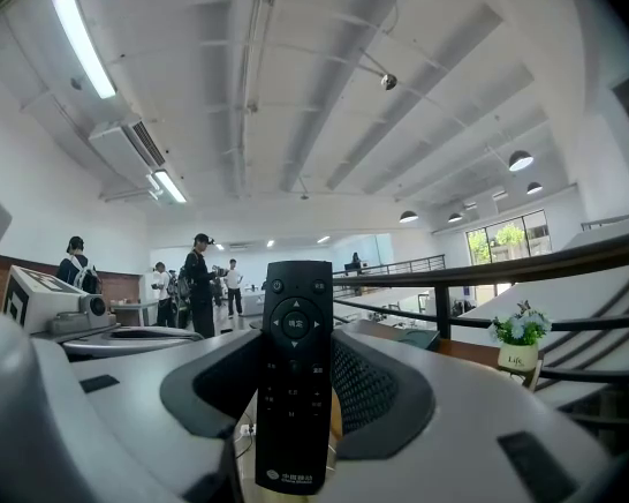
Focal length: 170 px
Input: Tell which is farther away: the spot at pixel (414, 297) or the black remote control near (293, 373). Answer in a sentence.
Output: Ranking the spot at pixel (414, 297) and the black remote control near (293, 373) by depth, the farther comes out as the spot at pixel (414, 297).
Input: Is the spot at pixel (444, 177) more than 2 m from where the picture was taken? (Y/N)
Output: Y
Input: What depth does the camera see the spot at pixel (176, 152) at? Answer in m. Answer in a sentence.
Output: Measured from the camera, the spot at pixel (176, 152) is 2.47 m away.
